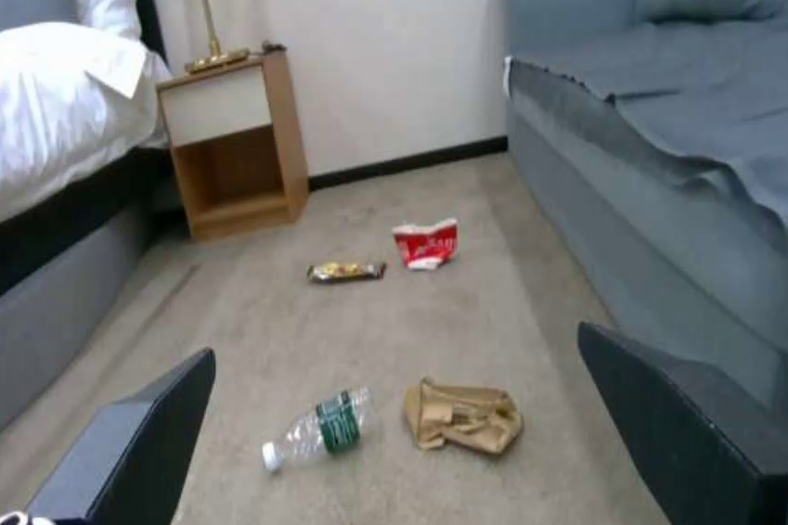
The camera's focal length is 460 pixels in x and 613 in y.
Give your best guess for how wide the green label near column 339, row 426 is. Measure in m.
0.051
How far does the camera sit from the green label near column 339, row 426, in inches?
26.7
